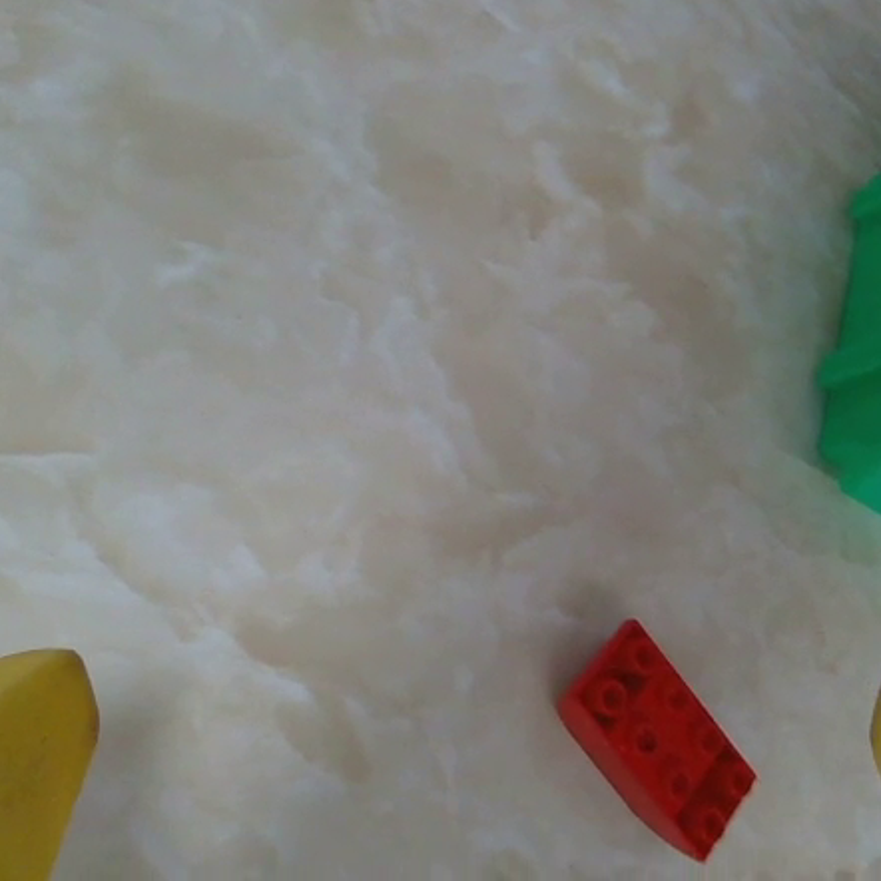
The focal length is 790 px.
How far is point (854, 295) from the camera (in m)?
0.335
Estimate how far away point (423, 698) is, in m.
0.217
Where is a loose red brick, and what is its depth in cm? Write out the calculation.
Position in the image: (656, 736)
Edges: (593, 662), (725, 832)
Size in the image = √((725 - 593)² + (832 - 662)²) = 215 px
Physical size ≈ 6.2 cm
Depth = focal length · physical size / size in the image = 790 · 6.2 / 215 = 22.8 cm
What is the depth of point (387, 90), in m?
0.263
